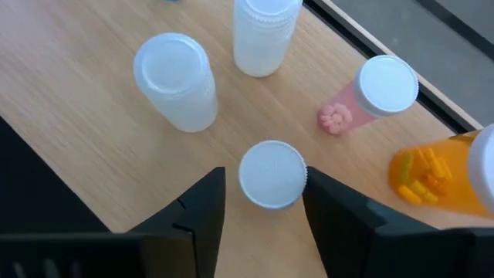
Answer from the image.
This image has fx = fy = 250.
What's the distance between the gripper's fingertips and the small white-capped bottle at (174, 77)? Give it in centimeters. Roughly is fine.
6cm
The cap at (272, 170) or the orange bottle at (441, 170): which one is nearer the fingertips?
The cap
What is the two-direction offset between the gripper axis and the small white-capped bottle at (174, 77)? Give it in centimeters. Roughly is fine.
Left 4cm, up 4cm
